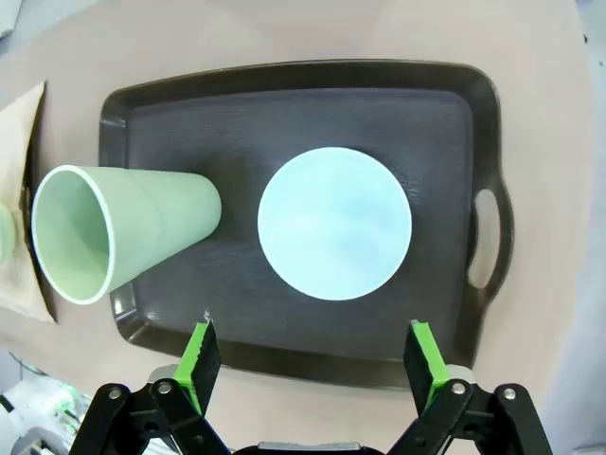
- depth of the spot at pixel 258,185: 12.2 in
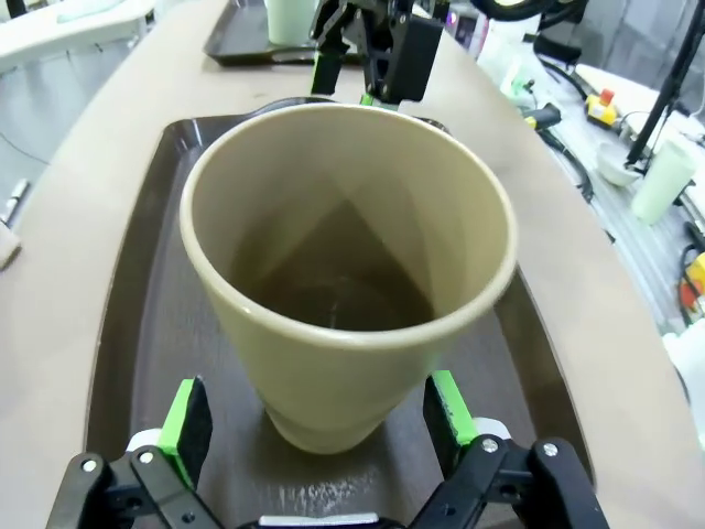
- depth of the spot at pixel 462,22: 103.1 in
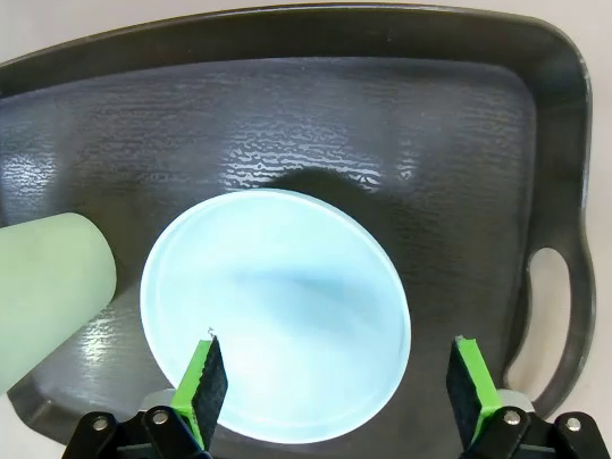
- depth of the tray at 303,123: 7.4 in
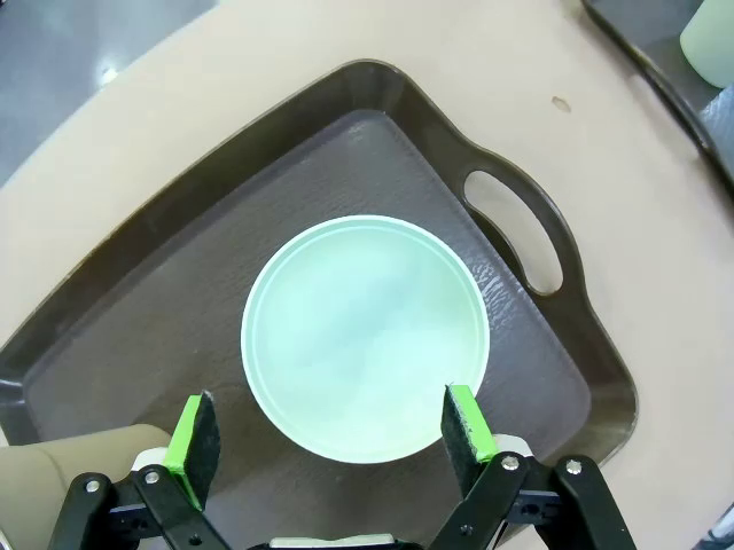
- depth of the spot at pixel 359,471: 9.0 in
